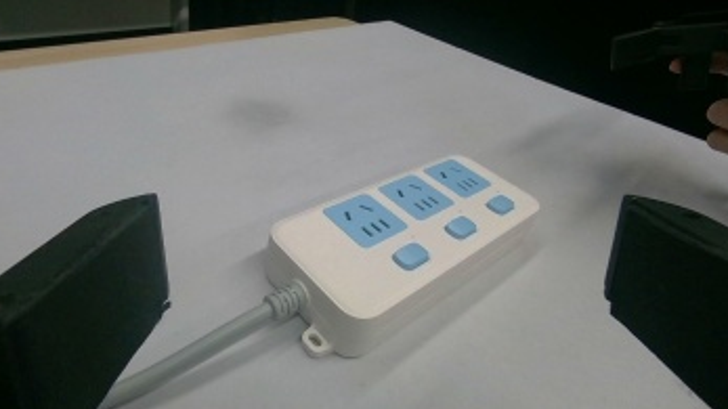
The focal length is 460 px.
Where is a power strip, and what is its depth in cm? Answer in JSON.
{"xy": [382, 248], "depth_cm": 22.4}
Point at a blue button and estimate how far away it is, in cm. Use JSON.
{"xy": [410, 256], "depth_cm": 22.0}
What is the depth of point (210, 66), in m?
0.44
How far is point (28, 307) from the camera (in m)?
0.05
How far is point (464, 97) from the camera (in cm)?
49.1
